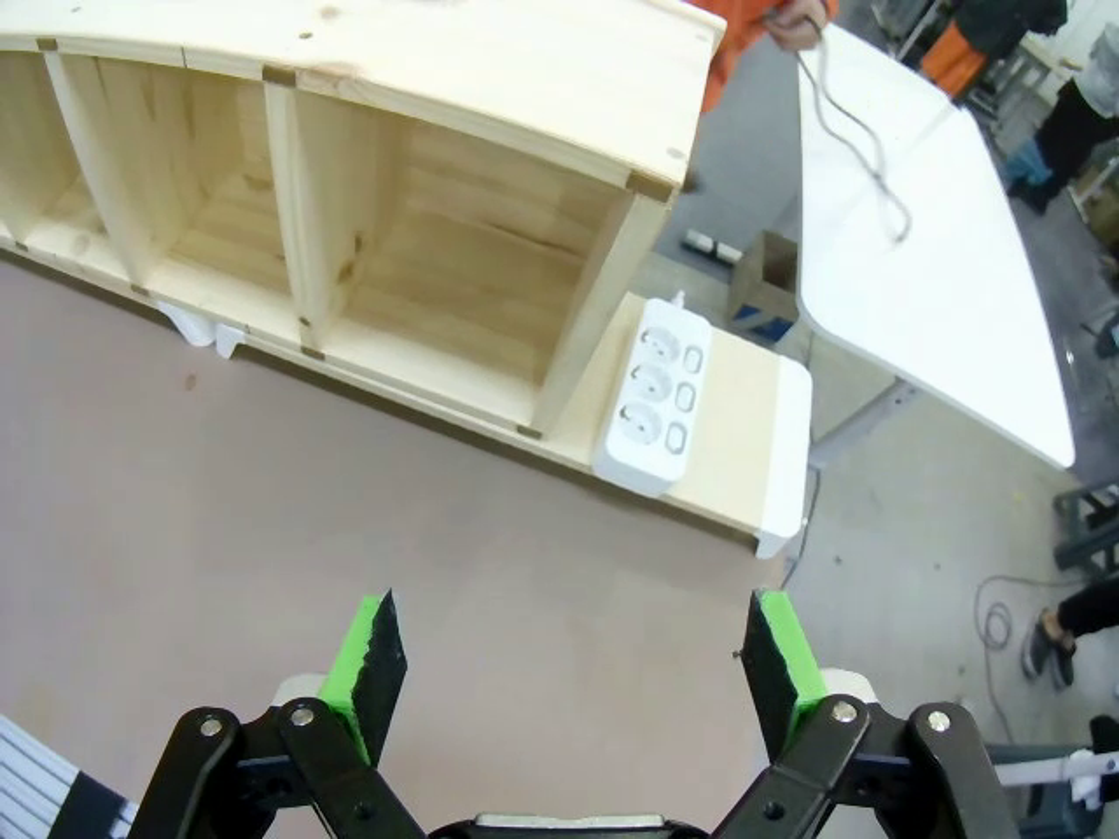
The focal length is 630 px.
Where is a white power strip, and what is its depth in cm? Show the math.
Pixel: (653, 387)
Opposite edges: (620, 386), (695, 411)
Size in the image = √((695 - 620)² + (411 - 386)²) = 79 px
Actual size ≈ 6.7 cm
Depth = focal length × actual size / size in the image = 630 × 6.7 / 79 = 53.4 cm
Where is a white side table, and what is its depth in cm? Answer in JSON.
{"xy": [945, 298], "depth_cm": 87.7}
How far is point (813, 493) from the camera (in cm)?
174.4
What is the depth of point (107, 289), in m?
0.484
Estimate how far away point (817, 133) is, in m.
0.989
